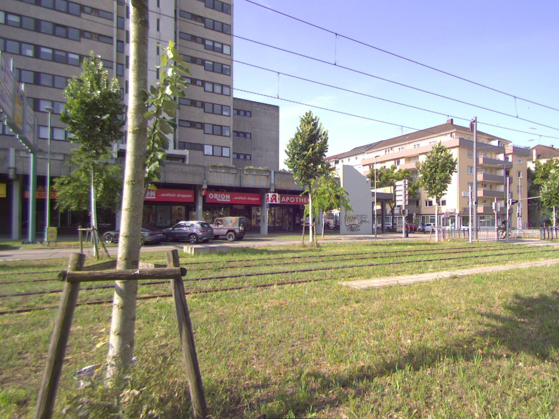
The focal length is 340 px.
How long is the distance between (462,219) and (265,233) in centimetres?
4365

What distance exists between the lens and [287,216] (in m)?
46.5

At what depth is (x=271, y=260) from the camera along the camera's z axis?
37.4ft

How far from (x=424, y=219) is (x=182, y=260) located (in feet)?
177

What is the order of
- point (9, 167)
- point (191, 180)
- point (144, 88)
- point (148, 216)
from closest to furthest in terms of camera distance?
1. point (144, 88)
2. point (9, 167)
3. point (191, 180)
4. point (148, 216)

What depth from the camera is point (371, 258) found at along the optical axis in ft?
37.4

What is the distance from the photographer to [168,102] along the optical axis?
248 centimetres

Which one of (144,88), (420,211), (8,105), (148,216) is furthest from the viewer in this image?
(420,211)

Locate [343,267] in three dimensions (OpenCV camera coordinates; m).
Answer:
(1.81, 1.58, 9.60)

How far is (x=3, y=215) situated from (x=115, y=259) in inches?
1108

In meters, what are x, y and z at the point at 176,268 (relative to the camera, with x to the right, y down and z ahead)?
(-2.79, 1.55, 9.59)

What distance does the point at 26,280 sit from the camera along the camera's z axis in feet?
25.7

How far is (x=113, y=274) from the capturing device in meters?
8.67

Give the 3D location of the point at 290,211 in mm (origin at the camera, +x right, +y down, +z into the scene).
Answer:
(1487, 216, 46576)

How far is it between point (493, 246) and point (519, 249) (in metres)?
1.59

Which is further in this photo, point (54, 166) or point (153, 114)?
point (54, 166)

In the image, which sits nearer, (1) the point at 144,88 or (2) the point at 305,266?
(1) the point at 144,88

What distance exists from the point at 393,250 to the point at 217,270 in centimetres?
833

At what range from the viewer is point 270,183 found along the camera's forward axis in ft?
120

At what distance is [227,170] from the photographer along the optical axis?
34597mm

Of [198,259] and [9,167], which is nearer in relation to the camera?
[198,259]

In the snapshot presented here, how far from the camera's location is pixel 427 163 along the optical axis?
74.3 feet

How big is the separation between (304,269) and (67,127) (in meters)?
9.90
